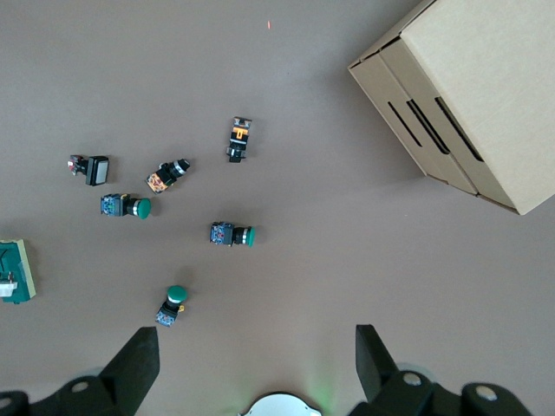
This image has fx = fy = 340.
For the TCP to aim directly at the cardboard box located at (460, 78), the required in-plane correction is 0.192 metres right and 0.170 metres up.
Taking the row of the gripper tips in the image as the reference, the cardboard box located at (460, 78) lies above it.
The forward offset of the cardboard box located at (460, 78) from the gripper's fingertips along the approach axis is 0.186 metres.
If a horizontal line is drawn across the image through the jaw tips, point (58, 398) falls below it.
